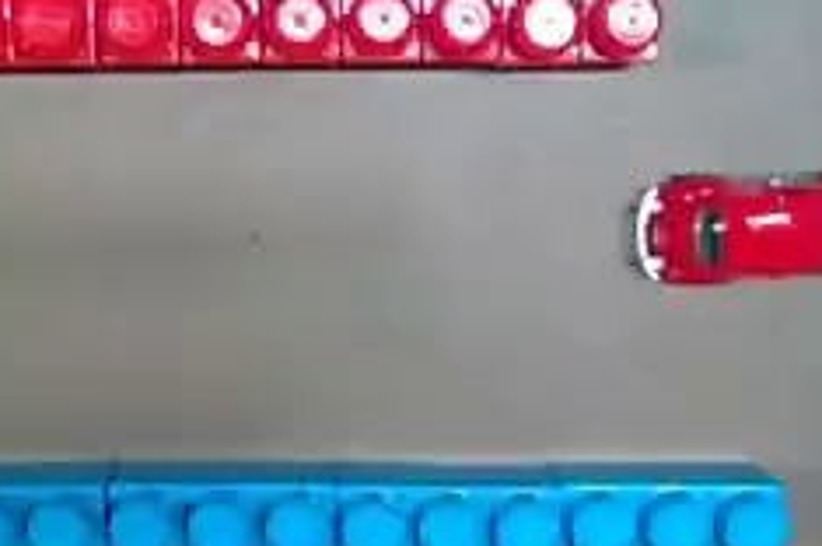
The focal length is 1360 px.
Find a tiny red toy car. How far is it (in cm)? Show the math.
Pixel: (813, 222)
Edge pixels: (769, 176), (773, 278)
Apparent size = √((773 − 769)² + (278 − 176)²) = 102 px
True size ≈ 4.3 cm
Distance = focal length × true size / apparent size = 1360 × 4.3 / 102 = 57.3 cm
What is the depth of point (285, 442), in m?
0.595
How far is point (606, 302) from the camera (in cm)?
58.7
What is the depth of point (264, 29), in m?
0.514
